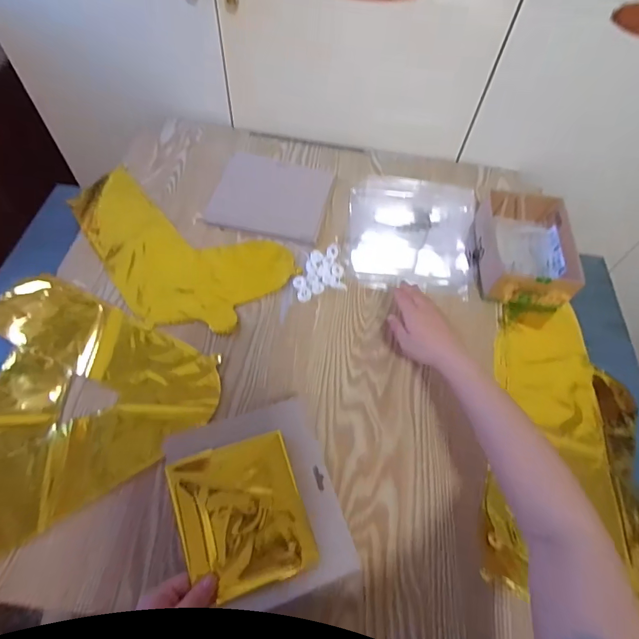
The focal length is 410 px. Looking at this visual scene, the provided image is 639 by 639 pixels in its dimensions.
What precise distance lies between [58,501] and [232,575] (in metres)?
0.220

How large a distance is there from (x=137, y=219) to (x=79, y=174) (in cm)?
53.7

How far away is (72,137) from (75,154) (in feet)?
0.133

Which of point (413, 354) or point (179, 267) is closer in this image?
point (413, 354)

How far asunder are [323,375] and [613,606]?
0.367 metres

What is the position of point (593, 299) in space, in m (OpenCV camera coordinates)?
(0.496, -0.037, 0.737)

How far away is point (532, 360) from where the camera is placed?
0.593m

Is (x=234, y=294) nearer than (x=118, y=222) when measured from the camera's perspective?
Yes

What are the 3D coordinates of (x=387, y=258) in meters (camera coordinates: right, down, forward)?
(0.113, -0.101, 0.675)

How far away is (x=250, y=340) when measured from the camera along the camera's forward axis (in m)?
0.587

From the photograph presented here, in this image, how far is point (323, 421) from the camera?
535 mm

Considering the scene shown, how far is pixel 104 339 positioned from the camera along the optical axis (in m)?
0.568

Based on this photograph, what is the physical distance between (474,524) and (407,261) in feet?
1.283

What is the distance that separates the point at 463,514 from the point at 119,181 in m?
0.764

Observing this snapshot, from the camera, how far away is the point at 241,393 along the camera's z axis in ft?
1.799

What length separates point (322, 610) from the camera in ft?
1.403

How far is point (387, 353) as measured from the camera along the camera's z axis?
593 mm

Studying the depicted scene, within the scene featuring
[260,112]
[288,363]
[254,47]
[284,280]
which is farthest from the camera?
[260,112]

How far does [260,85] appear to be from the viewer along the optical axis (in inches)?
29.63

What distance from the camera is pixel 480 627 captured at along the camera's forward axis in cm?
43.2

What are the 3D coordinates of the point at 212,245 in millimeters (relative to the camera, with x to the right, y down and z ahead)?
(-177, -122, 674)

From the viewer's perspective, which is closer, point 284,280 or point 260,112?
point 284,280

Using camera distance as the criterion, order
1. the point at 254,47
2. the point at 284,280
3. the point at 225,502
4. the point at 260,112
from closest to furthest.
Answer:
the point at 225,502 < the point at 284,280 < the point at 254,47 < the point at 260,112
